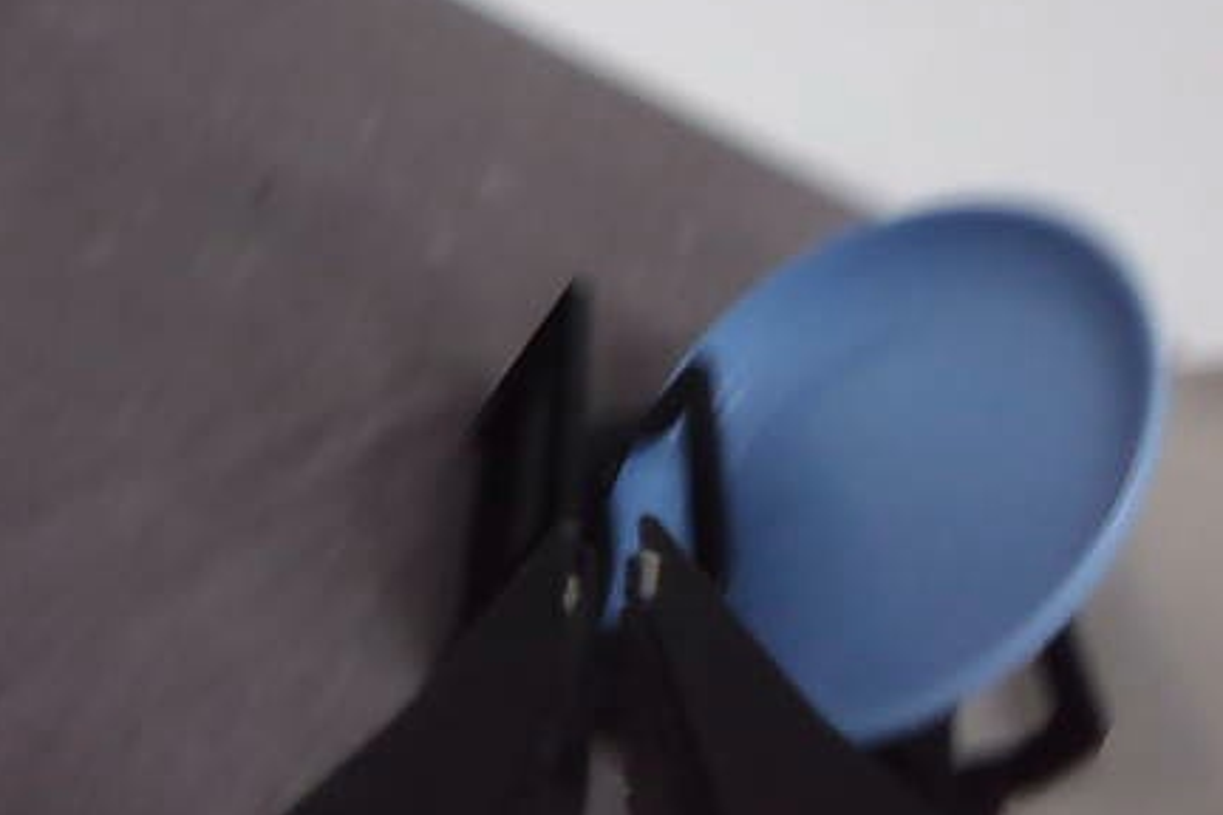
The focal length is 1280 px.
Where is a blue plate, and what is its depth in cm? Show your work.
Location: (941, 389)
Edge pixels: (731, 576), (1146, 307)
Span in pixels = sqrt((1146 - 731)**2 + (576 - 307)**2) = 495 px
Real span ~ 15.2 cm
Depth = focal length * real span / span in pixels = 1280 * 15.2 / 495 = 39.3 cm
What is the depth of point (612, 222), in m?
0.749
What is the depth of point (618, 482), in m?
0.426
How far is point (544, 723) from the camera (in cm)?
8.8
